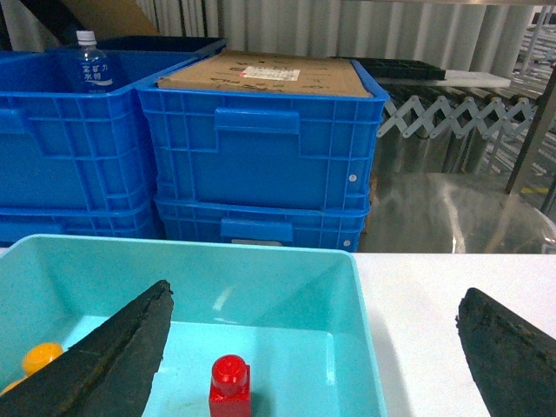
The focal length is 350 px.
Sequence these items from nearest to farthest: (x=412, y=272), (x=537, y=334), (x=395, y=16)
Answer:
(x=537, y=334) → (x=412, y=272) → (x=395, y=16)

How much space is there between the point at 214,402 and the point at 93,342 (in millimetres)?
212

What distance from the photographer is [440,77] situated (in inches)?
51.77

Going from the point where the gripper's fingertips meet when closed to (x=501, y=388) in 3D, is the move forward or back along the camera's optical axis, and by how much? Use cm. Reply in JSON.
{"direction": "back", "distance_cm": 1.9}

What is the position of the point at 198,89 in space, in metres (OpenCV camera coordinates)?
(-0.104, -0.156, 0.423)

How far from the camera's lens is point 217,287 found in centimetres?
34.6

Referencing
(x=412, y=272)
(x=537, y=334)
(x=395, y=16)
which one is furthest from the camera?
(x=395, y=16)

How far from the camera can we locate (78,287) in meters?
0.355

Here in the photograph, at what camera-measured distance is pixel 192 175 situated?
0.475m

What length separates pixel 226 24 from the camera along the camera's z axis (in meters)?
1.710

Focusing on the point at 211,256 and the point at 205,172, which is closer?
the point at 211,256

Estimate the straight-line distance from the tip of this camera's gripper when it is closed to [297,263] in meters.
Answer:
0.229

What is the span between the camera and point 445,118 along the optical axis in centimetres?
128.1

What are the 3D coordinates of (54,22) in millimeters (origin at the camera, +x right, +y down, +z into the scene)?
(-736, -629, 1111)

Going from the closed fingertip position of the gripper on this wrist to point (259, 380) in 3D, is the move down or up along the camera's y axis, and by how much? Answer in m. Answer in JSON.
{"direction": "down", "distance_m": 0.125}

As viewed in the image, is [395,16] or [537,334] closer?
[537,334]

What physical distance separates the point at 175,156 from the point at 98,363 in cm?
42.5

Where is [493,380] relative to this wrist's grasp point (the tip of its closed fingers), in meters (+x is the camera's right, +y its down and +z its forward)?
(0.043, 0.017, -0.016)

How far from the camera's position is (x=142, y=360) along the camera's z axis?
0.081 metres

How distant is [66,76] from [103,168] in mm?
474

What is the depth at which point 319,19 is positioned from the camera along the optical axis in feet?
5.679

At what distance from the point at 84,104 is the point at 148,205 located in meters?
0.155

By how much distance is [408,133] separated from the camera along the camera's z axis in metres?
1.307

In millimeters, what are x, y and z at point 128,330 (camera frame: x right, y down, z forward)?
(-35, 26, 78)

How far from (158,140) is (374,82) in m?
0.324

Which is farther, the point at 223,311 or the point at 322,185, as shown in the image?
the point at 322,185

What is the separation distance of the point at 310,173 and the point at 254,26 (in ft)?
5.068
